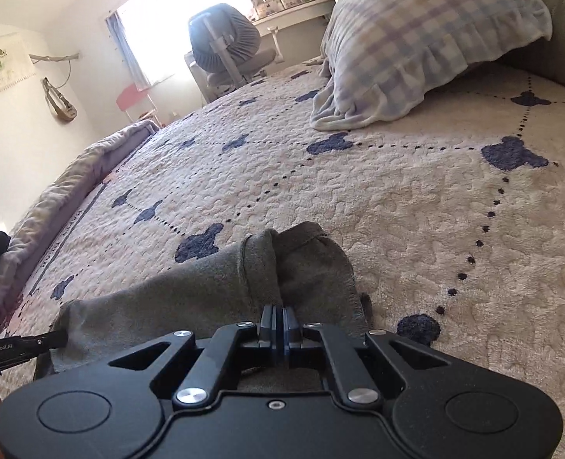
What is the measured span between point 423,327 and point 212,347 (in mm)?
123

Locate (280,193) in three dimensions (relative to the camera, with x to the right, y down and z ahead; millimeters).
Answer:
(-2, -38, 313)

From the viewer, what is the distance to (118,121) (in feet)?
7.913

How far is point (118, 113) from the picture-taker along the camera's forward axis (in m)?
2.369

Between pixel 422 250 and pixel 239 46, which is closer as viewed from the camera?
pixel 422 250

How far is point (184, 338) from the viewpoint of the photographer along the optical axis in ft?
0.271

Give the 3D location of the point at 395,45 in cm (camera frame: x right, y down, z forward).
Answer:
(16.1, -26.4, 33.3)

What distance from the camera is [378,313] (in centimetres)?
16.5

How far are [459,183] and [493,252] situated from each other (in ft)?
0.240

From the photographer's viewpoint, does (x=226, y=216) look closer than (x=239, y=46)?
Yes

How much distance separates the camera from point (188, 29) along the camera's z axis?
1268mm

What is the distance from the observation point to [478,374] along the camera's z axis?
5.5 cm

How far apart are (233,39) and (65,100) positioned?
1.958 m

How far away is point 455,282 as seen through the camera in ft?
0.513

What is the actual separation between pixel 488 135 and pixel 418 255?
17.5 centimetres

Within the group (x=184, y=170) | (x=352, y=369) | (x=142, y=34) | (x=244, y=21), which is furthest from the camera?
(x=142, y=34)

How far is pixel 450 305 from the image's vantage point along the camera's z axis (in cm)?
14.7

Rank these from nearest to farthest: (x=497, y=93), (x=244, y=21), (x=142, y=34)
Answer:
(x=497, y=93)
(x=244, y=21)
(x=142, y=34)

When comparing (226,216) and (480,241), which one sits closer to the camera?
(480,241)

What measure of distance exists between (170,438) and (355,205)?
224 millimetres

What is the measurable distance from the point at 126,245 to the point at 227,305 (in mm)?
293

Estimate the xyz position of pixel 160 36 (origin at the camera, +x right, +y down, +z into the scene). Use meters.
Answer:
(-1.077, -1.736, 2.012)

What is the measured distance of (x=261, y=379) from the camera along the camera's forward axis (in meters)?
0.138
